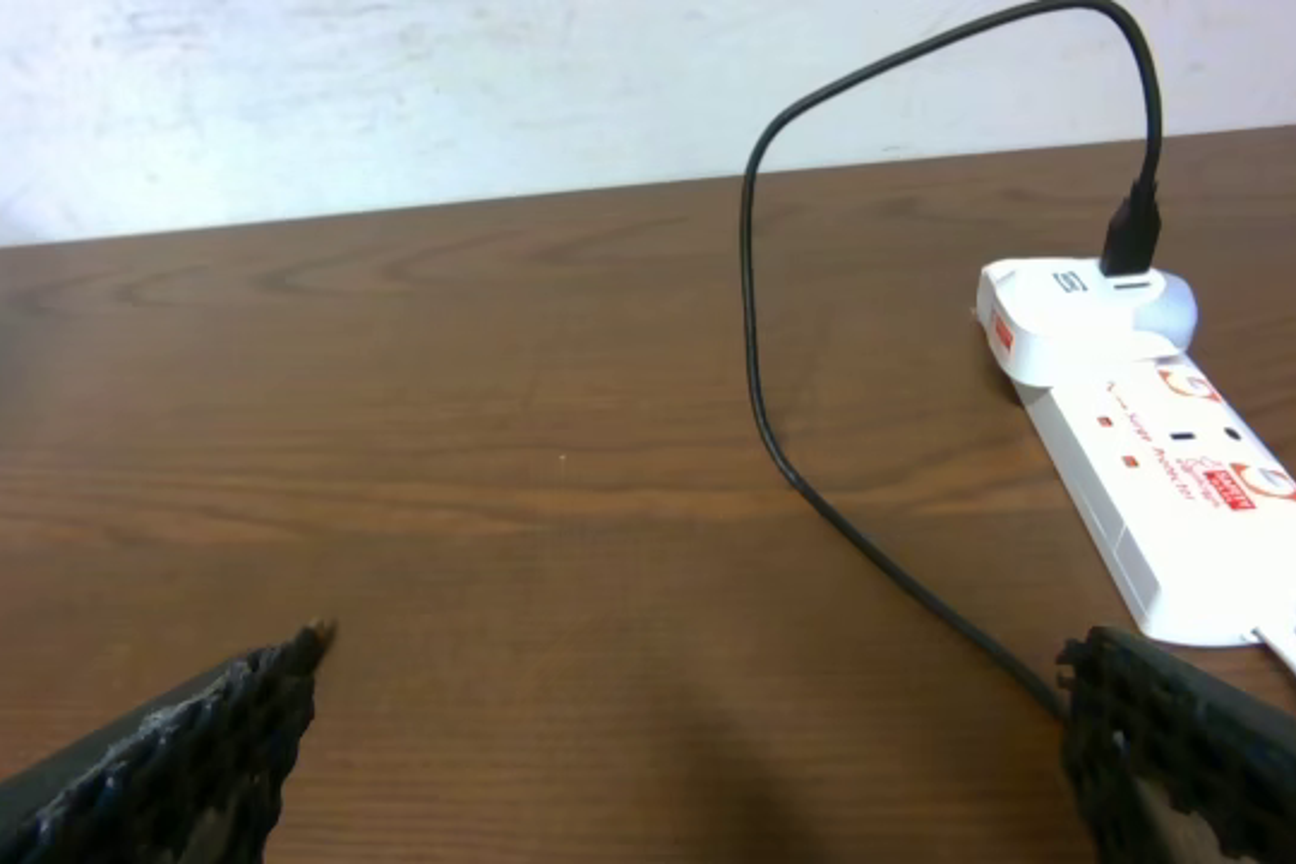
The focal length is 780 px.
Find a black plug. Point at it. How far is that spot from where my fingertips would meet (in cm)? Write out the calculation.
Where the fingertips would meet: at (660, 714), depth ≈ 9.5 cm
Black plug: at (1136, 219), depth ≈ 28.6 cm
Ahead = object depth − fingertip depth = 28.6 − 9.5 = 19.1 cm
Right of the fingertips ≈ 17.5 cm
Down from the fingertips ≈ -11.2 cm
Distance = √(ahead² + right² + down²) = √(19.1² + 17.5² + (-11.2)²) = 28.2 cm
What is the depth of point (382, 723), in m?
0.252
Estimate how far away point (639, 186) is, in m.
0.578
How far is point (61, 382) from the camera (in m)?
0.462
